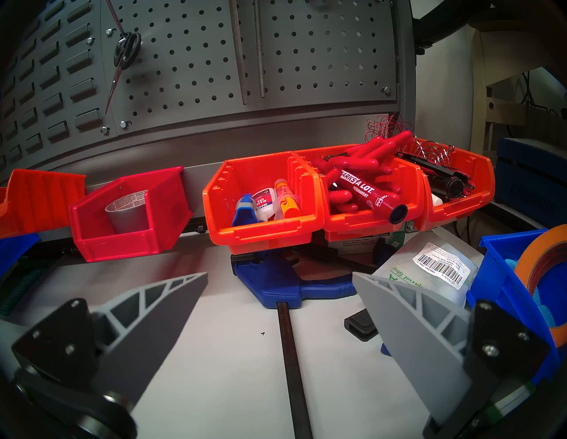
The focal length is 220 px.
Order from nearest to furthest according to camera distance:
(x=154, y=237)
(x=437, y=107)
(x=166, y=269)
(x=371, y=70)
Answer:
(x=154, y=237), (x=371, y=70), (x=166, y=269), (x=437, y=107)

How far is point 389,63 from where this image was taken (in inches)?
11.98

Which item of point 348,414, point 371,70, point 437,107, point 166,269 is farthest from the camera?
point 437,107

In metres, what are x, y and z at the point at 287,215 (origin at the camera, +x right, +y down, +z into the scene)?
(0.007, -0.002, 0.207)

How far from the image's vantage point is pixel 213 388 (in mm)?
174

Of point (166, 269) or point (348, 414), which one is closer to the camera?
point (348, 414)

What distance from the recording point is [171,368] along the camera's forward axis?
19.3 cm

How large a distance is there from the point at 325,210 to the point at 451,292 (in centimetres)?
15.7

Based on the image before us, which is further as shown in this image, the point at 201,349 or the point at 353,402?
the point at 201,349

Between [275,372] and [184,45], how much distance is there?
420mm

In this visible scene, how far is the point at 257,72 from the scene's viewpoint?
11.62 inches

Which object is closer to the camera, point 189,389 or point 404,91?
point 189,389

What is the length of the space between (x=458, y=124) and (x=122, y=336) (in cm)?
70.3

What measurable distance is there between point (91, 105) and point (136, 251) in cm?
26.7

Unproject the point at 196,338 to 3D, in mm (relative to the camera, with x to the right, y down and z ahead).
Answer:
(-93, 135, 226)

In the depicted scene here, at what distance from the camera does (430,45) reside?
0.944 ft

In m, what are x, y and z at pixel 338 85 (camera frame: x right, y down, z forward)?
(0.091, -0.205, 0.314)

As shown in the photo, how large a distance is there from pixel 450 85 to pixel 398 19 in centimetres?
26.6

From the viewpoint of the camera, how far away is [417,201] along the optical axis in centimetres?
20.0

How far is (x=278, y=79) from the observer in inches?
11.90

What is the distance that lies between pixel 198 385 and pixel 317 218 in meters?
0.190

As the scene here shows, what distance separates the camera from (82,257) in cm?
41.5

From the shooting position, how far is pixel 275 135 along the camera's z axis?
448 millimetres
